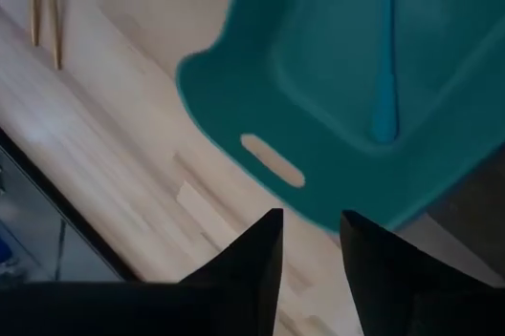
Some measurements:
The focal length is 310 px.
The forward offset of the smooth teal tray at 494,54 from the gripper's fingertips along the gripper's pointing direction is 79mm.
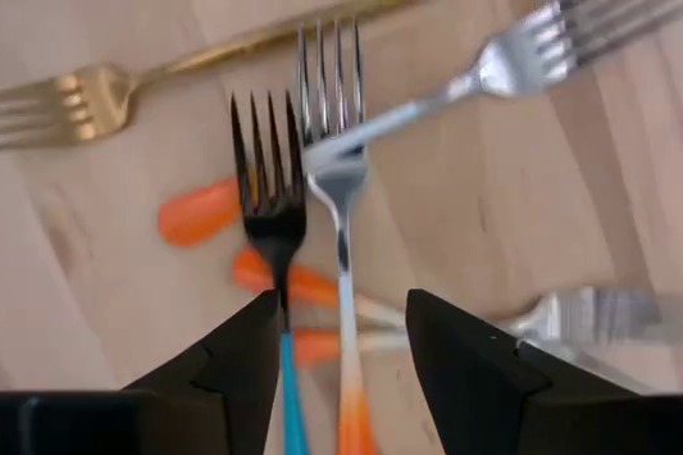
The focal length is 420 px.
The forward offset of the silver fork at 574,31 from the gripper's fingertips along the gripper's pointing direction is 81mm.
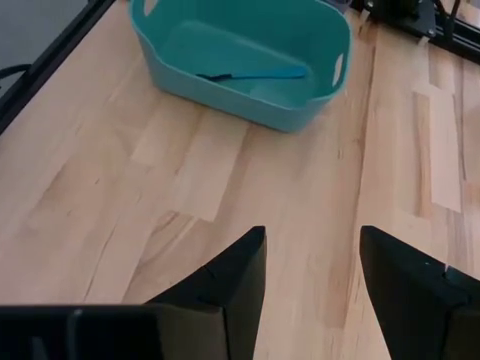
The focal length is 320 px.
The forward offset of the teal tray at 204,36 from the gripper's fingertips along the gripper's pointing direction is 333mm.
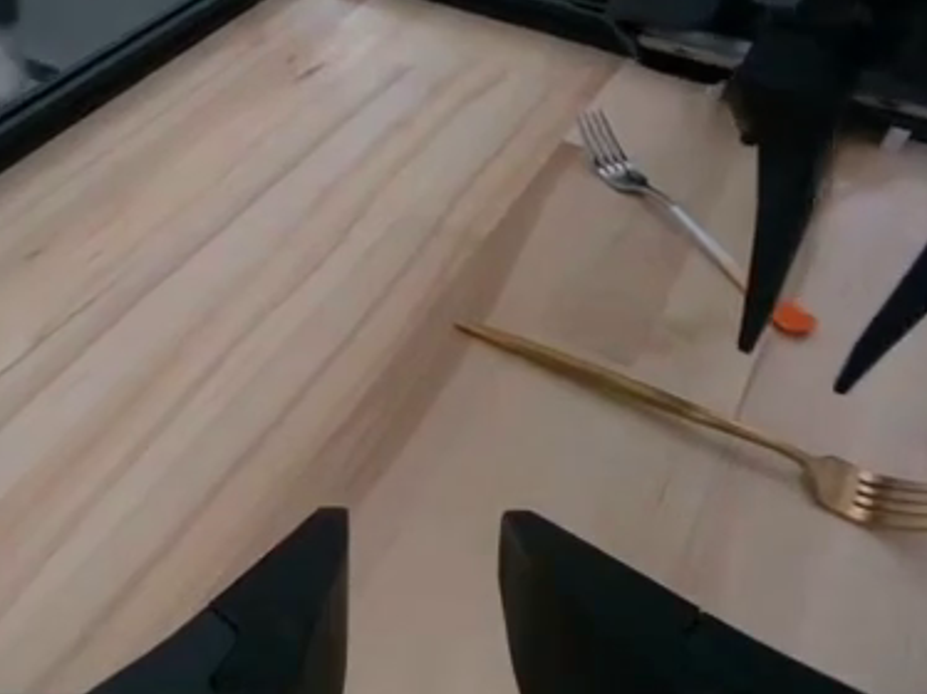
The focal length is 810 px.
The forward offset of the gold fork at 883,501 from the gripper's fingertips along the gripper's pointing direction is 185mm.
